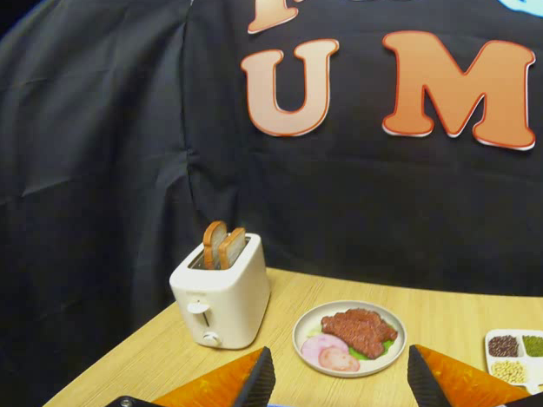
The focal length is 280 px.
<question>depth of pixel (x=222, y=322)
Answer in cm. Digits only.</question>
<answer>43</answer>
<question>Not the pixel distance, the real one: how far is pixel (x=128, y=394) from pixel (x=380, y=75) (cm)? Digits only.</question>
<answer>91</answer>
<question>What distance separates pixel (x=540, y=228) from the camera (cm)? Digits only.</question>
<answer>45</answer>
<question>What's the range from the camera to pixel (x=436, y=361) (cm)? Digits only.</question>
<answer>10</answer>
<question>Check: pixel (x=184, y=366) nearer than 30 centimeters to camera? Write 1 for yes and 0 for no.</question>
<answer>0</answer>
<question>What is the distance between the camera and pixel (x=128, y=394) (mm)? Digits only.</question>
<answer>331</answer>
